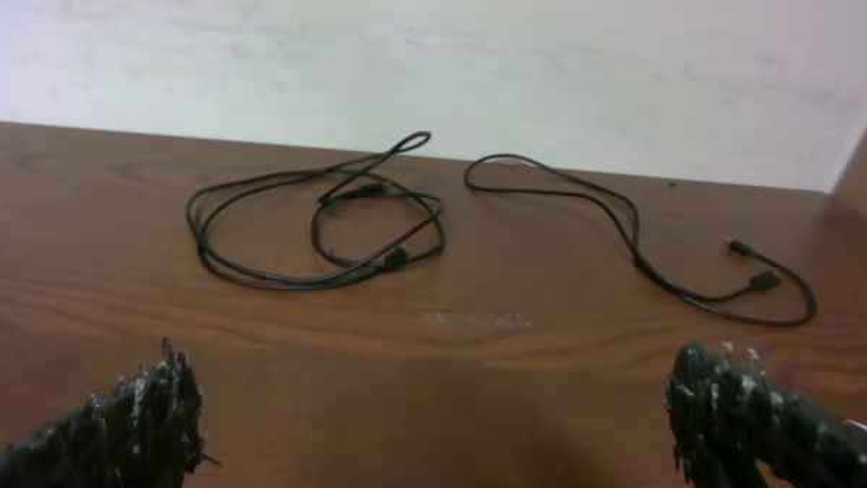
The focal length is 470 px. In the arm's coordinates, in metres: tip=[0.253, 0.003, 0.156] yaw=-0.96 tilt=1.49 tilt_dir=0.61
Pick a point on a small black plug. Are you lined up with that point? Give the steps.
Small black plug: pixel (766, 279)
Spot straight below the gripper: below the picture
Offset right in the picture ~ 0.304 m
Offset up in the picture ~ 0.267 m
Picture right, in the arm's axes = (cos(yaw), sin(yaw)) = (cos(-0.96), sin(-0.96)) = (0.574, -0.819)
Picture up, in the arm's axes = (-sin(yaw), cos(yaw)) = (0.819, 0.574)
Move = offset right * picture right + offset up * picture up = 0.304 * (0.574, -0.819) + 0.267 * (0.819, 0.574) = (0.393, -0.096) m
Goal = tip + move = (0.253, 0.003) + (0.393, -0.096) = (0.646, -0.093) m
Length of the move = sqrt(0.393**2 + (-0.096)**2) = 0.405 m
Lined up (within 0.02 m)? 0.405 >= 0.02, so no
